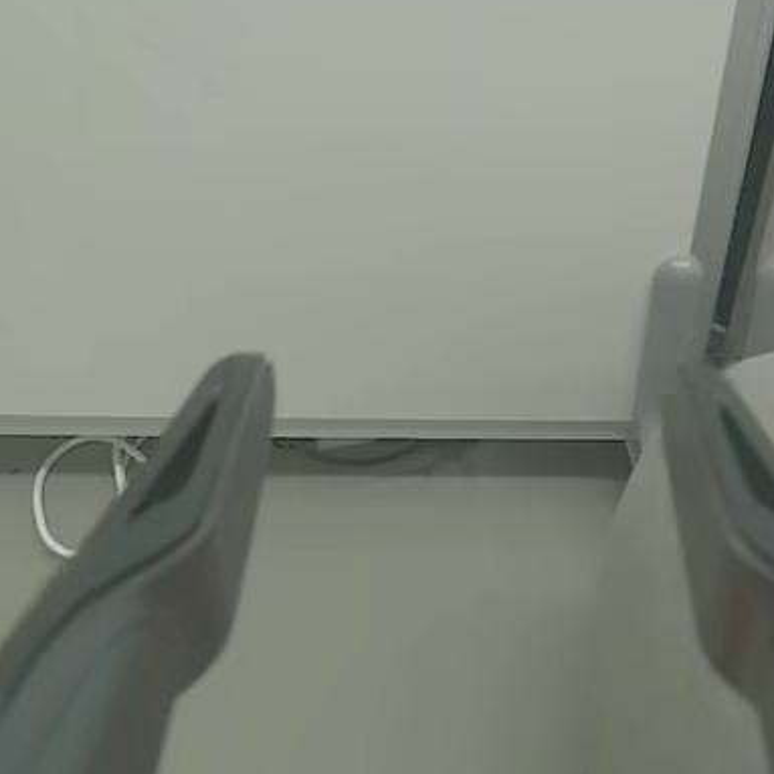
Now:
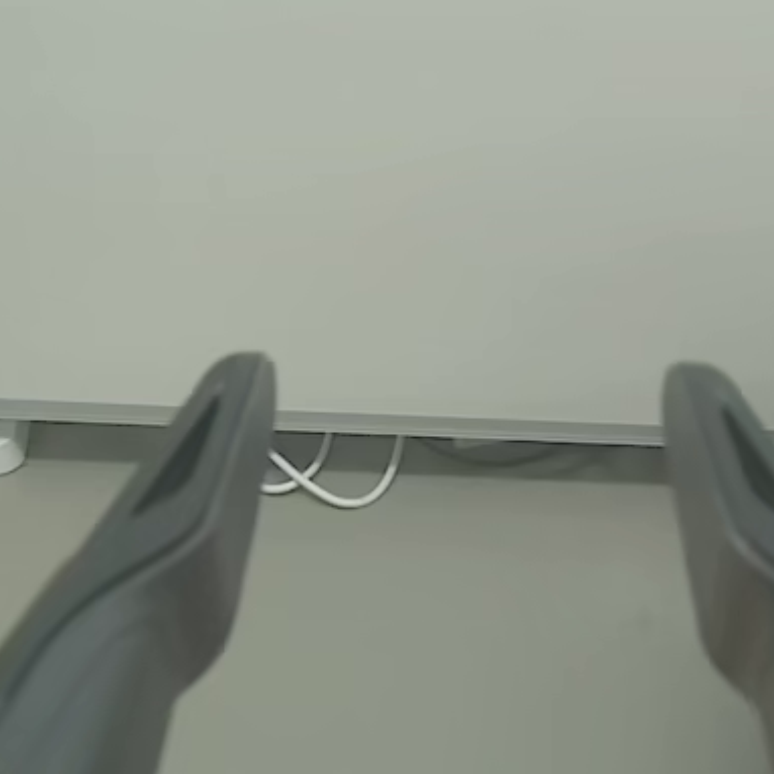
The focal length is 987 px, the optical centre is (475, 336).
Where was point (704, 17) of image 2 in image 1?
[526, 49]
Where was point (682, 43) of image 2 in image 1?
[508, 72]
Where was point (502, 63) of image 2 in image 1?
[348, 89]
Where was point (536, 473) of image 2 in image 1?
[397, 470]
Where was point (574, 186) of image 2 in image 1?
[419, 201]
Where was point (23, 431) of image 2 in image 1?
out of view
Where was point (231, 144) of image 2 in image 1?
[96, 163]
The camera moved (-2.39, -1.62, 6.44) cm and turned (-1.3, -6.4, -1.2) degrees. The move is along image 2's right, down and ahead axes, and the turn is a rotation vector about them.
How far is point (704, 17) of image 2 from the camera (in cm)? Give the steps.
Match in image 1: (526, 49)
Lens distortion: small
Without the rotation = (526, 49) rotated by (1.3, 6.4, 1.2) degrees = (645, 23)
Disparity in x = 645 - 704 = -59 px
Pixels from centre = 645 - 475 = 170 px
Depth = (focal length × move right - pixels from centre × move ahead) / disparity = (987 × (-2.39) - 170 × 6.44) / (-59) = (-2358.93 - 1094.8) / (-59) = -3453.73 / (-59) = 58.5 cm
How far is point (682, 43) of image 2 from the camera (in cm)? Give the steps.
Match in image 1: (508, 72)
Lens distortion: small
Without the rotation = (508, 72) rotated by (1.3, 6.4, 1.2) degrees = (626, 47)
Disparity in x = 626 - 682 = -56 px
Pixels from centre = 626 - 475 = 151 px
Depth = (focal length × move right - pixels from centre × move ahead) / disparity = (987 × (-2.39) - 151 × 6.44) / (-56) = (-2358.93 - 972.44) / (-56) = -3331.37 / (-56) = 59.5 cm
